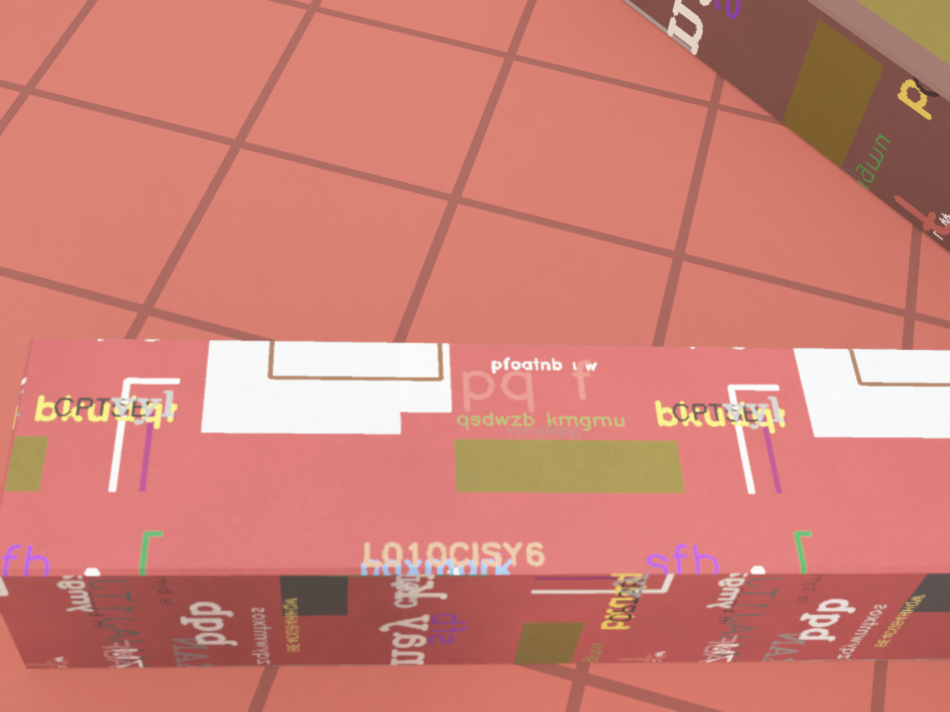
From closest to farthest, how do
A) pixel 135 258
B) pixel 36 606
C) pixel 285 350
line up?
pixel 36 606
pixel 285 350
pixel 135 258

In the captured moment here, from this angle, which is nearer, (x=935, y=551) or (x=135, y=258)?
(x=935, y=551)

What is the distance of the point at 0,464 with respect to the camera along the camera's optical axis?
0.25 m

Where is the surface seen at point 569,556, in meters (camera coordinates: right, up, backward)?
(0.015, -0.032, -0.208)

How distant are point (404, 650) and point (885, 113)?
16.5 centimetres

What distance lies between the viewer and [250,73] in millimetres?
321

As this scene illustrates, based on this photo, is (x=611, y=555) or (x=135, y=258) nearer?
(x=611, y=555)

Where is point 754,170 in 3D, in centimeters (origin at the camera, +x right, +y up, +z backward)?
(6.7, 4.4, -31.5)

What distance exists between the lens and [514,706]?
230mm

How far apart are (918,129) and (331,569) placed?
172mm

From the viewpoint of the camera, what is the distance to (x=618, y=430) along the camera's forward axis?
8.79 inches

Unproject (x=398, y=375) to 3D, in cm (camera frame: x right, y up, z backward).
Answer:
(-1.3, -0.3, -22.6)

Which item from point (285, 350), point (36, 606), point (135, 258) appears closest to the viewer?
point (36, 606)

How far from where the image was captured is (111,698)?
8.84 inches

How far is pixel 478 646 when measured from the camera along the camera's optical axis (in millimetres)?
227

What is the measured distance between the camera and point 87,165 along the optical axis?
0.30 meters

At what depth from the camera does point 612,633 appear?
0.23m

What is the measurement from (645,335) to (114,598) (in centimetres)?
12.7

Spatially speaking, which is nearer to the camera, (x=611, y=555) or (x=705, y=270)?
(x=611, y=555)

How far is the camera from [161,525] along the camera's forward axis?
0.20m

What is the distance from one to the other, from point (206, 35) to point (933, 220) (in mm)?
181

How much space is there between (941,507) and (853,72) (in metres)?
0.12
